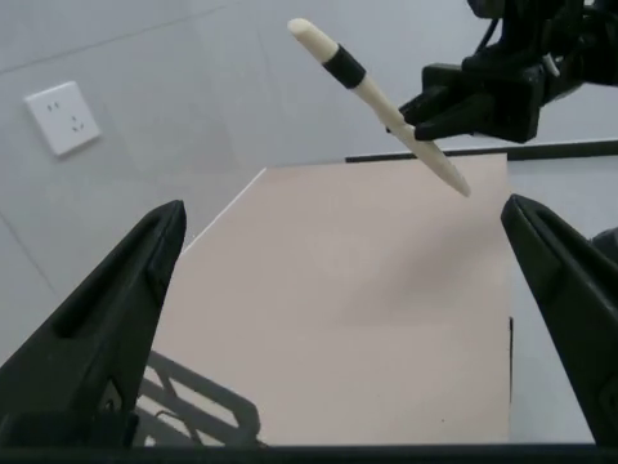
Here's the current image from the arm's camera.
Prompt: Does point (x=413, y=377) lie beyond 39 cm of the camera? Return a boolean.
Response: true

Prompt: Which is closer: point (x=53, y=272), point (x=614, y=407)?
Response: point (x=614, y=407)

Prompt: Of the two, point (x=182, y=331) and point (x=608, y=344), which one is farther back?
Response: point (x=182, y=331)

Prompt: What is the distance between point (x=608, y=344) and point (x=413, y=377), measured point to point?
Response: about 45.8 cm

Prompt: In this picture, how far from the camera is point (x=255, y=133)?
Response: about 125.7 cm

